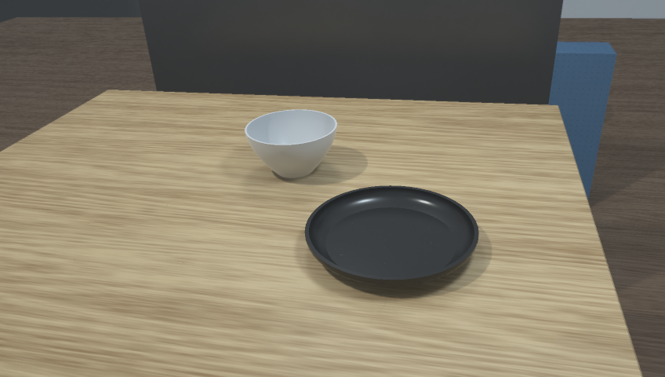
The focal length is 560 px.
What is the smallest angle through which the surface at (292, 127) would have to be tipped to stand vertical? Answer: 25 degrees.
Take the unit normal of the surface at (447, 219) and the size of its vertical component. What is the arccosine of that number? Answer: 27 degrees.
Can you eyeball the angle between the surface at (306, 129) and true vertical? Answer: 27 degrees.
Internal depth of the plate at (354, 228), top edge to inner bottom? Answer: 0.7 inches.
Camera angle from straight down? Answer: 61 degrees.
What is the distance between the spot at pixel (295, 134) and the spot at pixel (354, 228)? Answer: 9.4 inches.
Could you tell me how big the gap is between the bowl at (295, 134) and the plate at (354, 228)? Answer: 3.3 inches.
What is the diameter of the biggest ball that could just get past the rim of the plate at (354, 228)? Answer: 7.2 inches.
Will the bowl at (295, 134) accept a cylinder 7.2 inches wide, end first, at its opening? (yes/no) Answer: No.
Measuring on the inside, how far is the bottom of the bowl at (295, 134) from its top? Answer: 2.4 inches.
